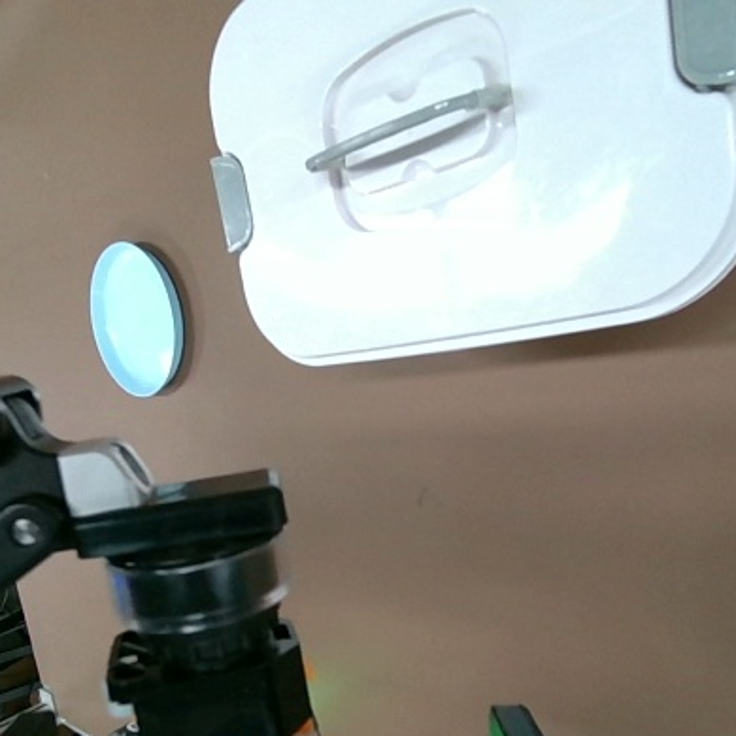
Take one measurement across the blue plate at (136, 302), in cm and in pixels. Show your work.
Physical size ~ 17.6 cm
Opposite edges: (137, 248), (137, 395)
Apparent size = 395 - 248 = 147 px
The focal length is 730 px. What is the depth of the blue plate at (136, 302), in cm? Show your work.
Depth = focal length * physical size / apparent size = 730 * 17.6 / 147 = 87.4 cm
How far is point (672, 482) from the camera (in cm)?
48.8
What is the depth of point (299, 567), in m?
0.782
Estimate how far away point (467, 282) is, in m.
0.387
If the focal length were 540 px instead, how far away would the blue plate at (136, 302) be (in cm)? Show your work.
Depth = focal length * physical size / apparent size = 540 * 17.6 / 147 = 64.7 cm
